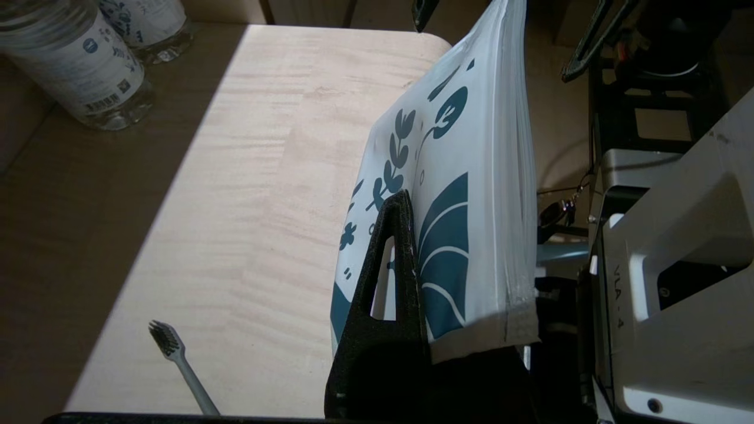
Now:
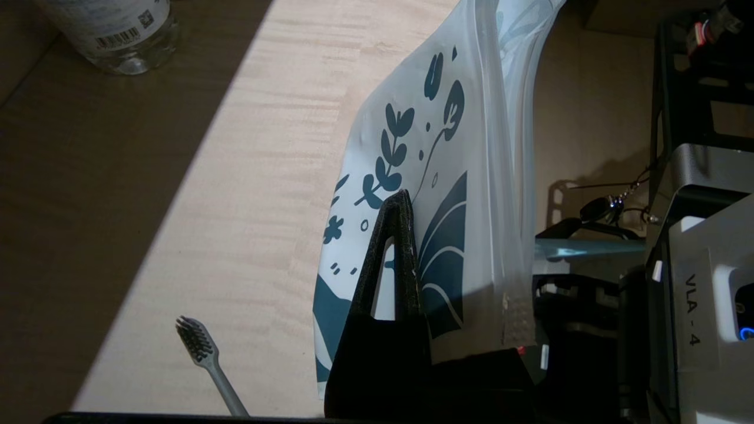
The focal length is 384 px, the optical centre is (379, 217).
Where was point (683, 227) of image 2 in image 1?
[611, 224]
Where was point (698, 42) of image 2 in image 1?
[620, 58]
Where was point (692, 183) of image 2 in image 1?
[617, 184]
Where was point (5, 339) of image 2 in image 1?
[16, 350]
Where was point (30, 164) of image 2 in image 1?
[34, 209]
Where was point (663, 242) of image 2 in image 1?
[599, 239]
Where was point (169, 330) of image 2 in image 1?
[146, 334]
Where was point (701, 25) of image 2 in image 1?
[622, 44]
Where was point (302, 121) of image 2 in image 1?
[254, 157]
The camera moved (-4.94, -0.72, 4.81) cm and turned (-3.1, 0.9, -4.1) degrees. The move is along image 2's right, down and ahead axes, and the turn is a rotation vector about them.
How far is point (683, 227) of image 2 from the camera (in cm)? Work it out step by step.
Match in image 1: (611, 224)
Lens distortion: small
Corrected for the turn = (611, 224) rotated by (3.1, -0.9, 4.1) degrees = (602, 219)
Shift in x = 602 - 683 = -81 px
Pixels from centre = 602 - 379 = 223 px
Depth = (focal length * move right - pixels from centre * move ahead) / shift = (384 * (-4.94) - 223 * 4.81) / (-81) = (-1896.96 - 1072.63) / (-81) = -2969.59 / (-81) = 36.7 cm
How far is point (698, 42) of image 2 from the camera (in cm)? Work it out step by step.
Match in image 1: (620, 58)
Lens distortion: small
Corrected for the turn = (620, 58) rotated by (3.1, -0.9, 4.1) degrees = (629, 53)
Shift in x = 629 - 698 = -69 px
Pixels from centre = 629 - 379 = 250 px
Depth = (focal length * move right - pixels from centre * move ahead) / shift = (384 * (-4.94) - 250 * 4.81) / (-69) = (-1896.96 - 1202.5) / (-69) = -3099.46 / (-69) = 44.9 cm
